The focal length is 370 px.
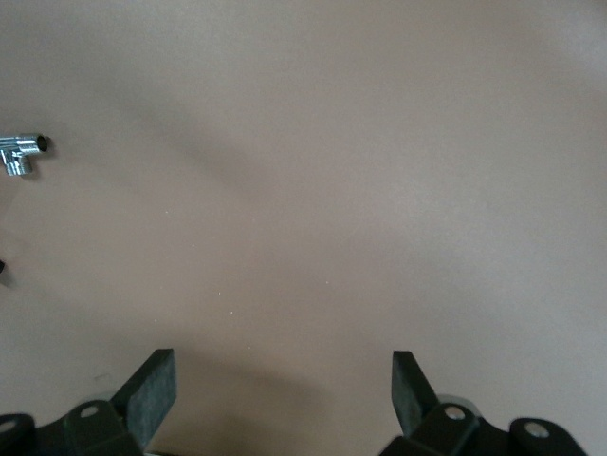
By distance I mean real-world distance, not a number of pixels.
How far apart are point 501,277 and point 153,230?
37.7cm

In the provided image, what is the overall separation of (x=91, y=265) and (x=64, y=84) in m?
0.18

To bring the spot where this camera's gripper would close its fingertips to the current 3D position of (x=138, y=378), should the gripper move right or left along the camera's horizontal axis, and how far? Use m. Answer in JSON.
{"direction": "left", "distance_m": 0.047}

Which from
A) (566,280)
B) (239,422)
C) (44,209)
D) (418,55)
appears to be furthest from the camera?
(239,422)

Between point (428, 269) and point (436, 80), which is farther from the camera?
point (428, 269)

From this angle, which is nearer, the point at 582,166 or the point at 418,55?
the point at 418,55

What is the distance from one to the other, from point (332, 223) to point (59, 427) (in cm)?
30.0

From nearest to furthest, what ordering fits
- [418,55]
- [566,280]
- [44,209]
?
[418,55]
[44,209]
[566,280]

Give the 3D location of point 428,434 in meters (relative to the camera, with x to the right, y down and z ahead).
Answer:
(0.032, 0.053, 0.095)

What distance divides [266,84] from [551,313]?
0.40 m

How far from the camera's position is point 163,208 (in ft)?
1.22

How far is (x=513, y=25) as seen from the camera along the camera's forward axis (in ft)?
1.09

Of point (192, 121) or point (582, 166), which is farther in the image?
point (582, 166)

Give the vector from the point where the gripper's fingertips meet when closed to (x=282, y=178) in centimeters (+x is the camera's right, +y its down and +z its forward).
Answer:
(-1.4, -11.6, 20.2)

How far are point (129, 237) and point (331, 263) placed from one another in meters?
0.21

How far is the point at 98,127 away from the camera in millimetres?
348

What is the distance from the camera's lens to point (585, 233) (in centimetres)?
39.2

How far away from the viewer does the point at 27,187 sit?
362 millimetres

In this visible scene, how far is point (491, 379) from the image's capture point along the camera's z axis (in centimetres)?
43.9

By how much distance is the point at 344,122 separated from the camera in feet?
1.16

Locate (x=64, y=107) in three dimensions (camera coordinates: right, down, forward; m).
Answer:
(-0.227, -0.117, 0.343)

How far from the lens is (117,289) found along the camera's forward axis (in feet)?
1.29

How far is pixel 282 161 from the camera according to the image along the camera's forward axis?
0.36 metres

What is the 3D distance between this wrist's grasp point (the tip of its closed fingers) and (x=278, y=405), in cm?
31.2

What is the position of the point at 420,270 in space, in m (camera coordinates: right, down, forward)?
(0.124, 0.041, 0.398)

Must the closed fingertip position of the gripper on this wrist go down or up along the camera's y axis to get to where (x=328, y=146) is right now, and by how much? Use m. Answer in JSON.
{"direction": "up", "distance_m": 0.145}

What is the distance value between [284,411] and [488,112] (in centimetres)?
40.1
